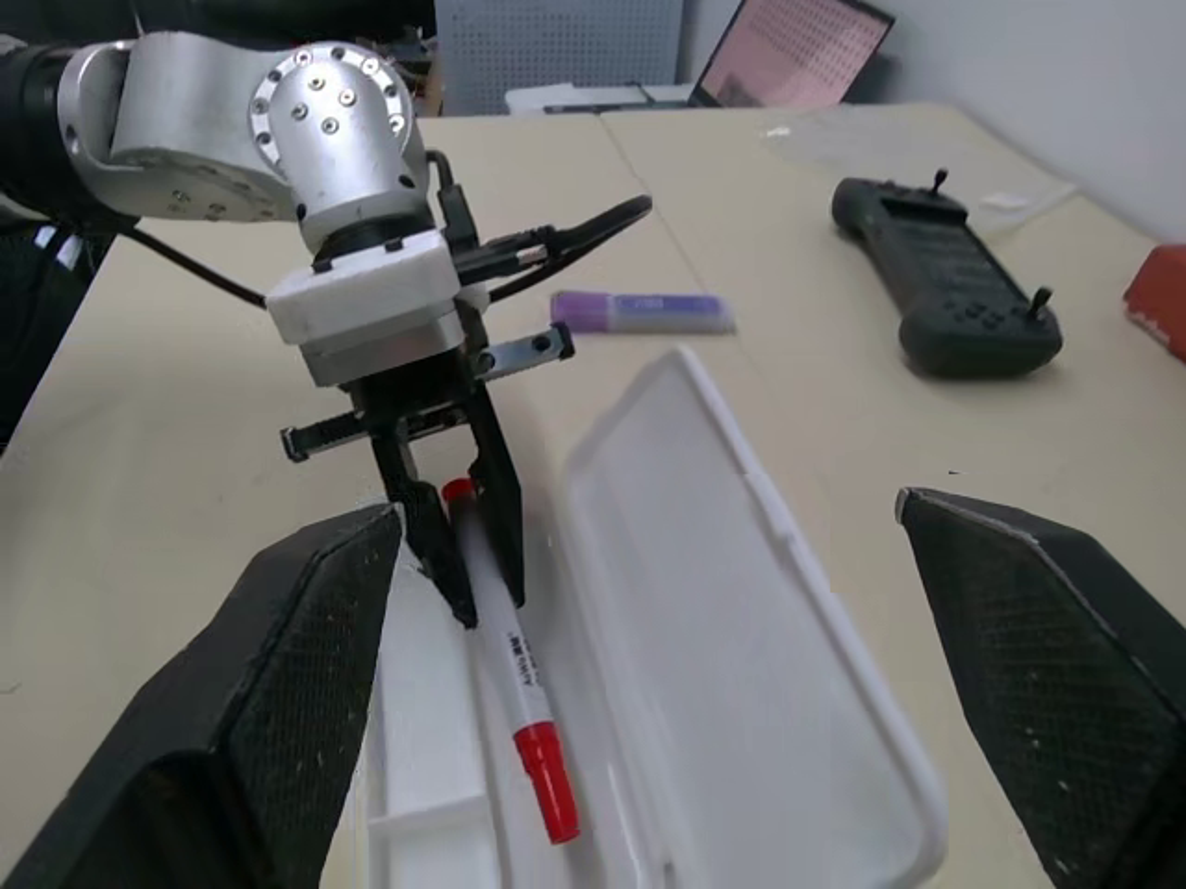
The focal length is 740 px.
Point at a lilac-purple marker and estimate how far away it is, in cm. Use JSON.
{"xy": [590, 313], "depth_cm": 44.5}
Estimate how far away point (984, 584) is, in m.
0.082
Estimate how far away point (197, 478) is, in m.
0.344
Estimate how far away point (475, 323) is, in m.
0.259
